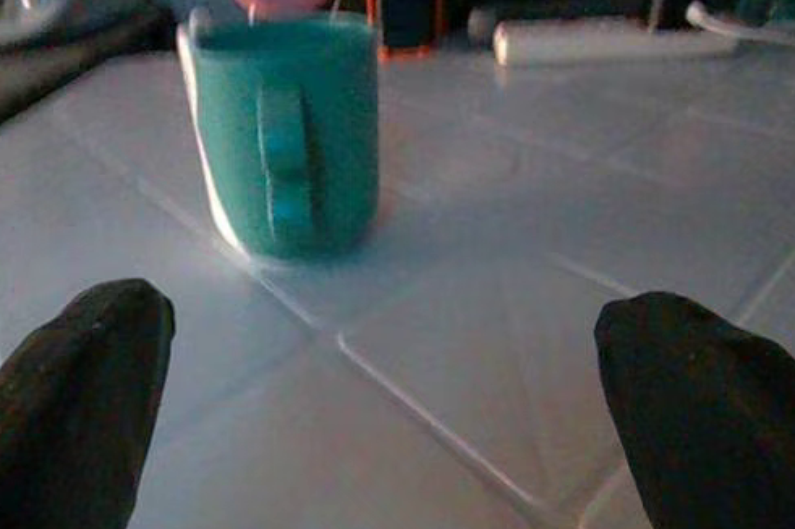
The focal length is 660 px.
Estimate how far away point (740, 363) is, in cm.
7.4
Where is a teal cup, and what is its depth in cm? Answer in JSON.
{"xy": [284, 101], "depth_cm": 23.8}
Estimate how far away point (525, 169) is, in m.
0.36
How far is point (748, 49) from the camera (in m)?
0.53
